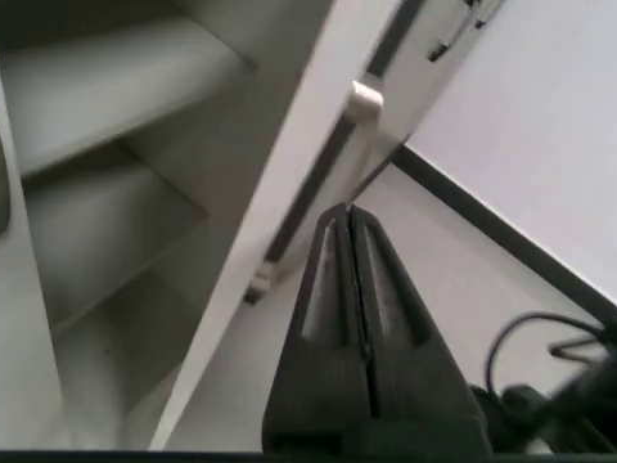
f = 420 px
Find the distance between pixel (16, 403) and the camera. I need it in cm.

Approximately 23.6cm.

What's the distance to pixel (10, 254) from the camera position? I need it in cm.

Around 18.1cm.

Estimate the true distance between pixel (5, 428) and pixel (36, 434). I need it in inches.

Around 1.6in.

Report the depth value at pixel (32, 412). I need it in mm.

Looks like 256mm.

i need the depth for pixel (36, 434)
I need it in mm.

About 274mm.

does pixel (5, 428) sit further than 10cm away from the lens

Yes

